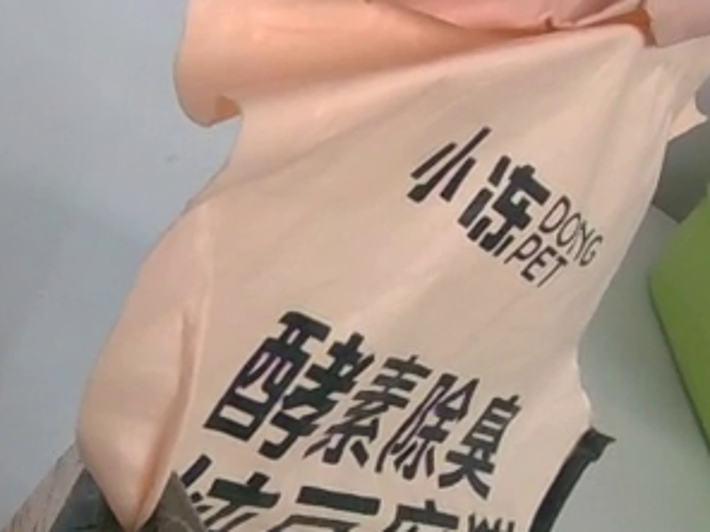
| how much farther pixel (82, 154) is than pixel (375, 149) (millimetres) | 373 |
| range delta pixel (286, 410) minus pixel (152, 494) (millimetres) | 38 |
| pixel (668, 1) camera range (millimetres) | 158 |
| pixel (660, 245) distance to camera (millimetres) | 817 |
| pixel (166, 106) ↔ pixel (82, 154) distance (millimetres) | 74 |
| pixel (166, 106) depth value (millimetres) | 569 |
